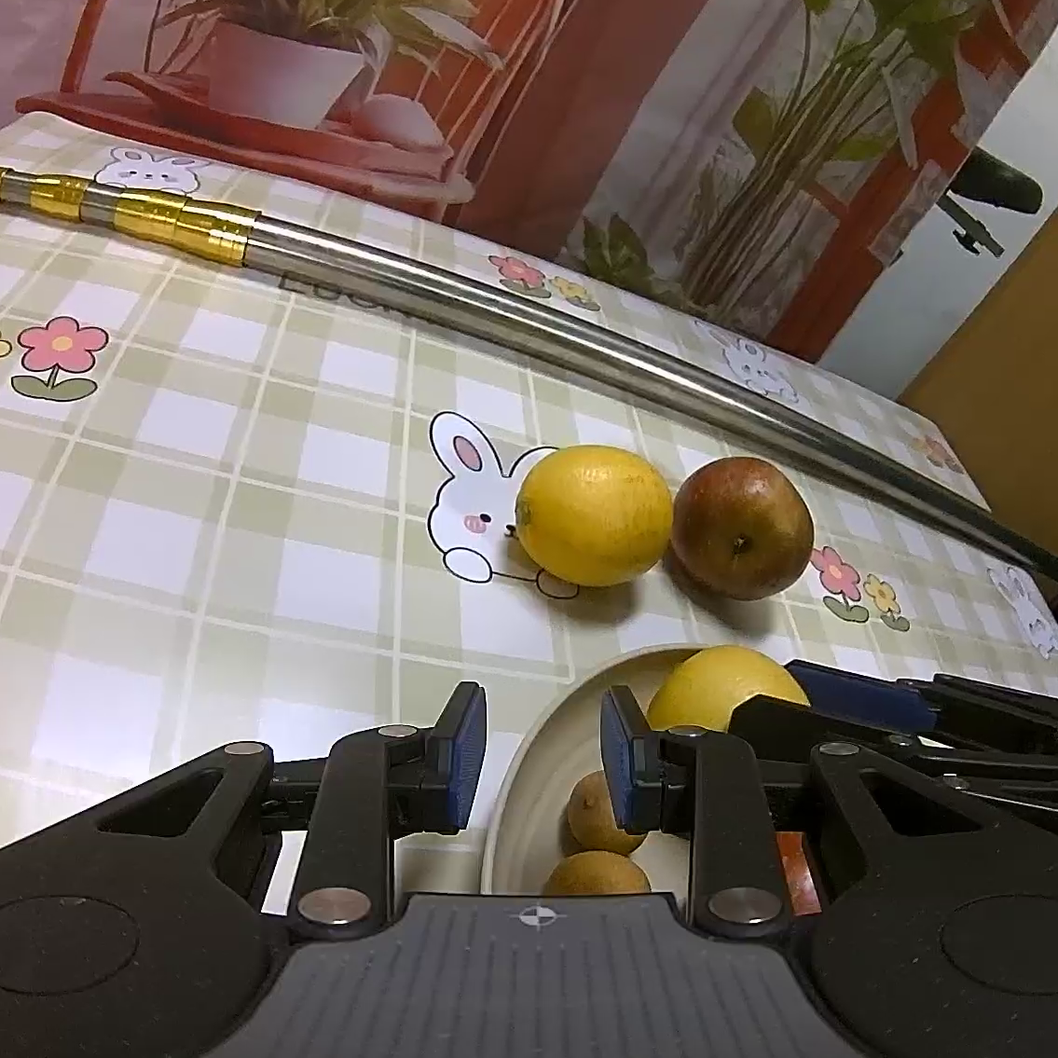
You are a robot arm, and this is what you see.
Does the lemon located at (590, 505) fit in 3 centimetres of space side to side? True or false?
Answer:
False
